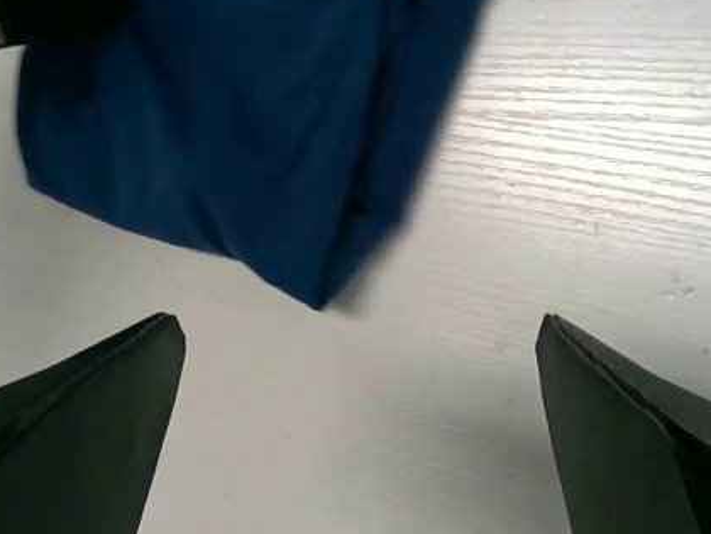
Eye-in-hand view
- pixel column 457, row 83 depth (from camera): 27.7 centimetres
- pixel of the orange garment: Not in view
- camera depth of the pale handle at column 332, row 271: Not in the image
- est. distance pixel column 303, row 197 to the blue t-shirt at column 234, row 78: 6.8 centimetres
